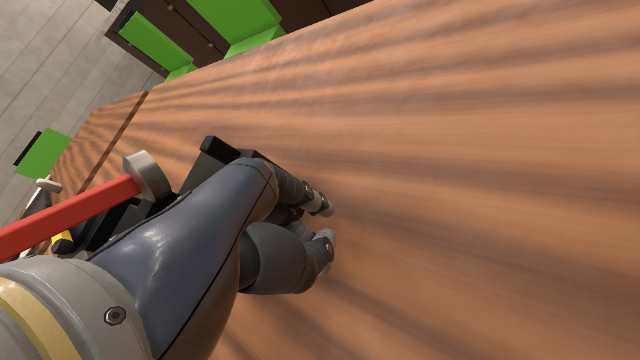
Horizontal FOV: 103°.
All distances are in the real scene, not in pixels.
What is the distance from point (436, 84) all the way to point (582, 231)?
166 mm

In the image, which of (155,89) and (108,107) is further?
(108,107)

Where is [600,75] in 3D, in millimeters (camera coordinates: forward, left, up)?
(176, -194, 72)

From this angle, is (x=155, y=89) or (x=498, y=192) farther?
(x=155, y=89)

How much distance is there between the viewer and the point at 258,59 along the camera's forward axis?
54.5cm

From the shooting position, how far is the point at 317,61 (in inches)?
15.82

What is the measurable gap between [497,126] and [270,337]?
0.267 meters

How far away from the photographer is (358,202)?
24.5cm

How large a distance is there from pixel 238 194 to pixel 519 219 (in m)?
0.177

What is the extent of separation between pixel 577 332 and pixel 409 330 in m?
0.088

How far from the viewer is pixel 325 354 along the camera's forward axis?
0.202 metres

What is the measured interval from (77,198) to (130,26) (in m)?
2.389

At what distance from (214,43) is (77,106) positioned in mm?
2870

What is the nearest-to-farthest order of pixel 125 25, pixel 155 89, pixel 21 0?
pixel 155 89 → pixel 125 25 → pixel 21 0

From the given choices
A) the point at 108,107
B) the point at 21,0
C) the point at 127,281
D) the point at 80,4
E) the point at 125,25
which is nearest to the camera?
the point at 127,281

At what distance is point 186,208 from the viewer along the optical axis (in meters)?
0.090

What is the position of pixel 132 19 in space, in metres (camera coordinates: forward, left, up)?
(1.786, 1.313, 1.124)

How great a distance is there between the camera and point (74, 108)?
395.2cm

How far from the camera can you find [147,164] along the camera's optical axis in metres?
0.199

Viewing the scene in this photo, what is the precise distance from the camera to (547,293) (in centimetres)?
14.6

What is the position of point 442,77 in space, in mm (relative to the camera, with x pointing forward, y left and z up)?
(252, -121, 101)

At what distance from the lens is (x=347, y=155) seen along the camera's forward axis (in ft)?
0.917

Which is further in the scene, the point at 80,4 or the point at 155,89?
the point at 80,4
